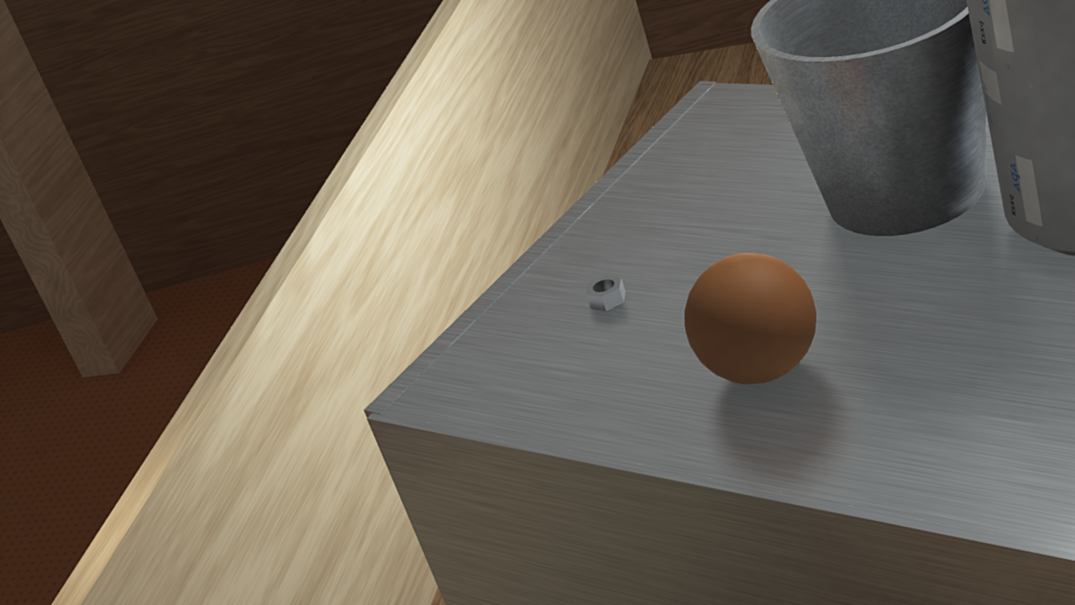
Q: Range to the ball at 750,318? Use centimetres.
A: 54
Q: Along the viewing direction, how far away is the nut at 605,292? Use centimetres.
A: 63
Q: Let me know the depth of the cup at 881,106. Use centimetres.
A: 59
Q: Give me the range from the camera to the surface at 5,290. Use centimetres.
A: 369
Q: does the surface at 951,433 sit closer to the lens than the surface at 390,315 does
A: yes
